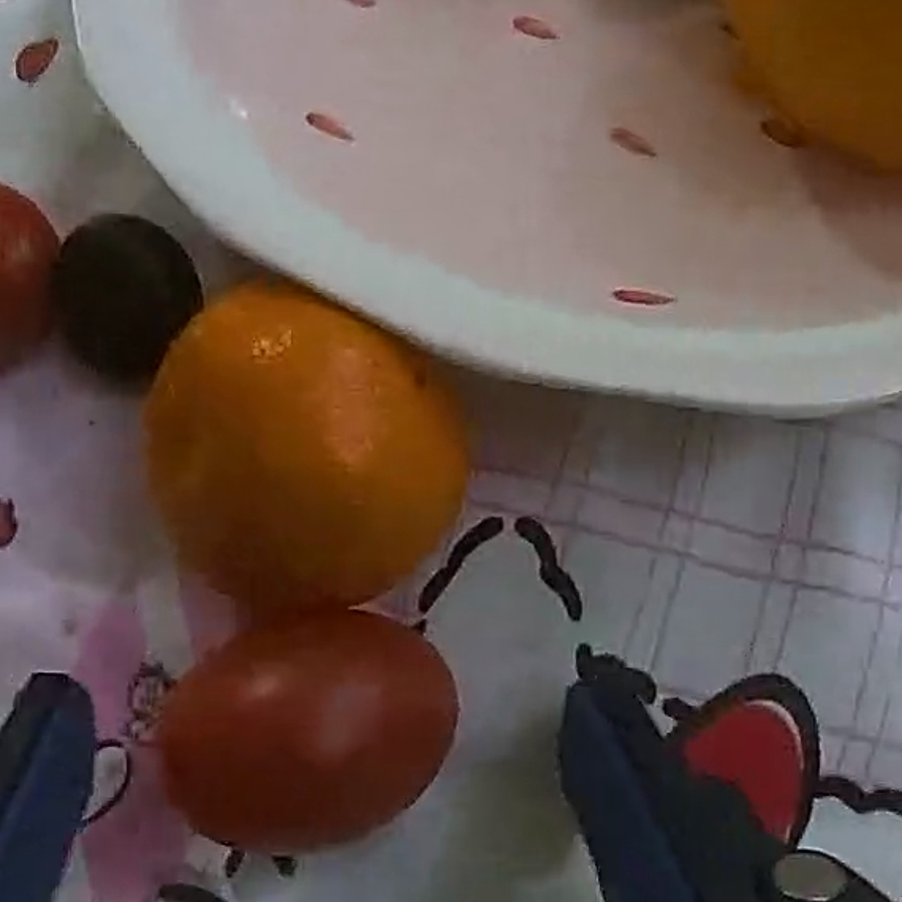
the tomato physical width = 4 cm
